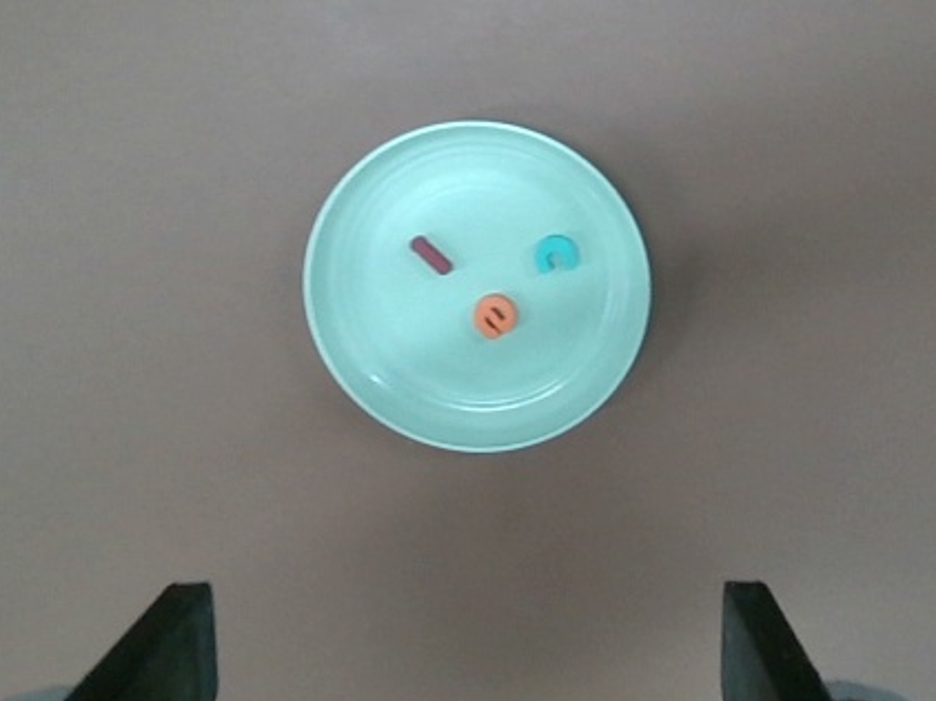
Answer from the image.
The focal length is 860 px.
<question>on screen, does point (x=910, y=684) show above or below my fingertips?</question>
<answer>below</answer>
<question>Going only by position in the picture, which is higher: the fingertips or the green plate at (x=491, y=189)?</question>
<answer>the green plate at (x=491, y=189)</answer>
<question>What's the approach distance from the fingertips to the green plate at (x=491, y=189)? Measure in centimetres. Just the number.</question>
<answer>34.0</answer>
